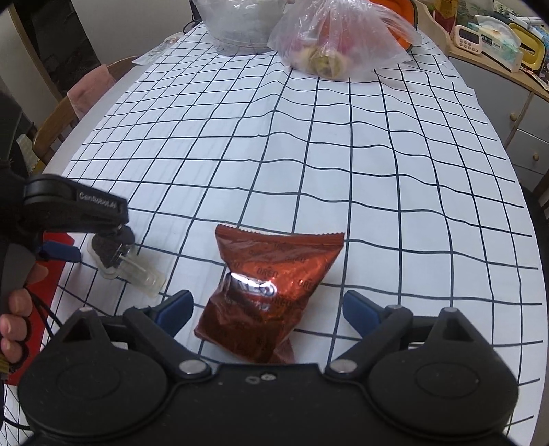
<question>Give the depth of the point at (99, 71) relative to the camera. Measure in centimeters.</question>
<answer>52.4 cm</answer>
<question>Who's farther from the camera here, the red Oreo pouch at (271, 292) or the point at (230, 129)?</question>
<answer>the point at (230, 129)</answer>
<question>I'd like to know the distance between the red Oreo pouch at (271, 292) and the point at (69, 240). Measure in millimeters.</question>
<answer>264 mm</answer>
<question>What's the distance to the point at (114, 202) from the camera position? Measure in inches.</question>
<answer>5.9 in</answer>
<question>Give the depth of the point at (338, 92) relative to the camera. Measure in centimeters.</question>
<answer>30.6 cm</answer>
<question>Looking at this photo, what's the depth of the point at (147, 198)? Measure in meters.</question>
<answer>0.258 m</answer>
